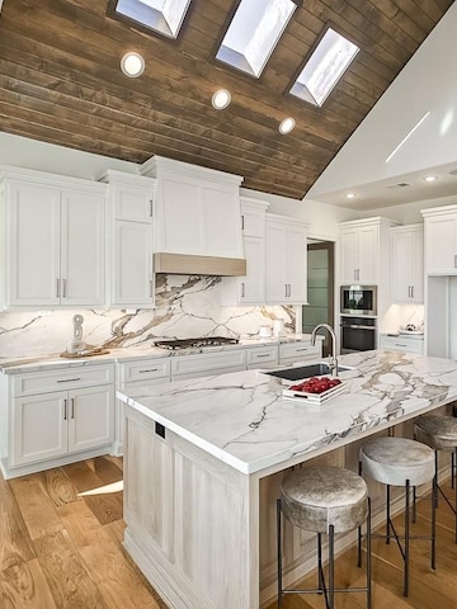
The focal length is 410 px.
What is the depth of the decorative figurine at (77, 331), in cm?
382.9
